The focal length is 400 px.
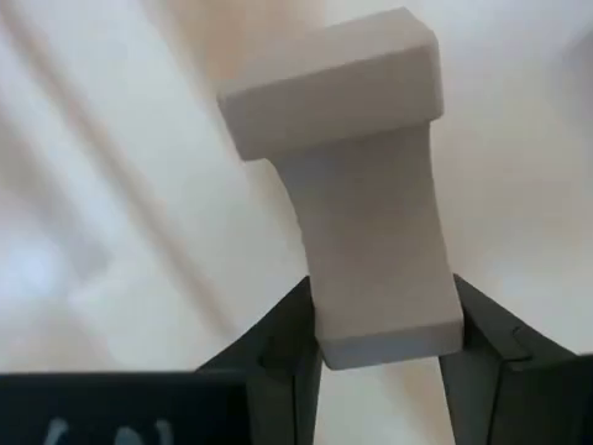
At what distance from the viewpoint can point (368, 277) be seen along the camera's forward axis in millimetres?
82

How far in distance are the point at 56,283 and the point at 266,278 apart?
0.08m

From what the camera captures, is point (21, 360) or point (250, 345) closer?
point (250, 345)

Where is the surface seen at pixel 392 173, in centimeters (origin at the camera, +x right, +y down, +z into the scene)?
(2.0, -1.0, 8.1)

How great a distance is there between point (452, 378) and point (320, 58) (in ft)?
0.22

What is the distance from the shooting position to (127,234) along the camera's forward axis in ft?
0.47

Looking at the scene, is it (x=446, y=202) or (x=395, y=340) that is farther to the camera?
(x=446, y=202)

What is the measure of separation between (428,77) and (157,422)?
6.1 centimetres

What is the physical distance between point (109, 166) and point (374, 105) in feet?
0.33

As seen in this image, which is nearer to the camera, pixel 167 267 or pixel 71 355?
pixel 167 267

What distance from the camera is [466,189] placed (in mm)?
114

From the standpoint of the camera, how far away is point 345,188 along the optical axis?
0.08 m

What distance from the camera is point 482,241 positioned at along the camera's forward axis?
0.12 m

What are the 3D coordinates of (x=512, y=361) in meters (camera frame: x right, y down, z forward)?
(0.033, 0.021, 0.058)

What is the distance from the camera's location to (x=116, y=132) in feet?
0.43

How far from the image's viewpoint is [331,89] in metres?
0.07

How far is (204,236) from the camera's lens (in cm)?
13.6

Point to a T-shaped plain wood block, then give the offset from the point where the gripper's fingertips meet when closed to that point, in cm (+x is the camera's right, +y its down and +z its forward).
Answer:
(350, 199), offset (-0.8, -2.4, -2.6)
